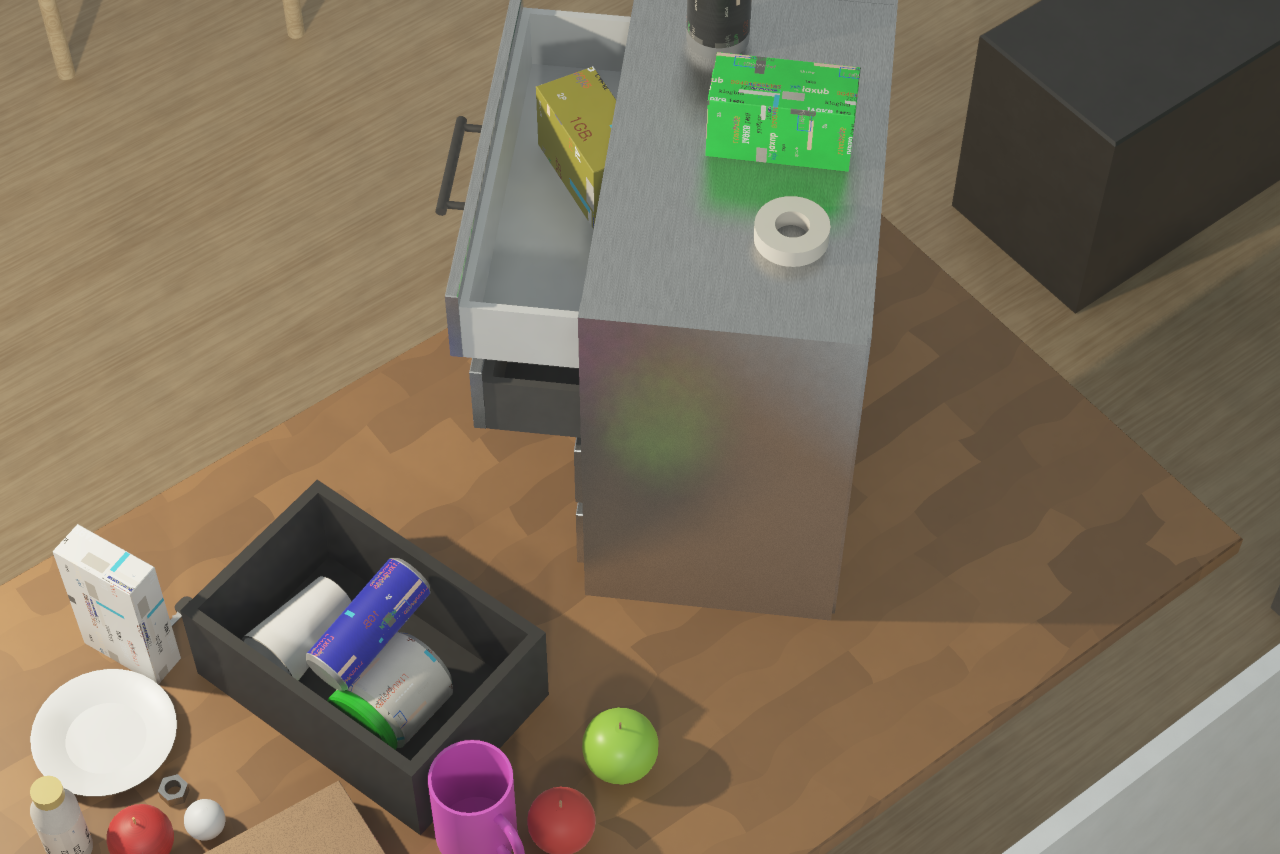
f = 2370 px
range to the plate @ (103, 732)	7.8 ft.
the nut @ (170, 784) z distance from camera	7.7 ft.
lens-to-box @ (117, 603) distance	7.6 ft.
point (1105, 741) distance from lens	10.3 ft.
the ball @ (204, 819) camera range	7.5 ft.
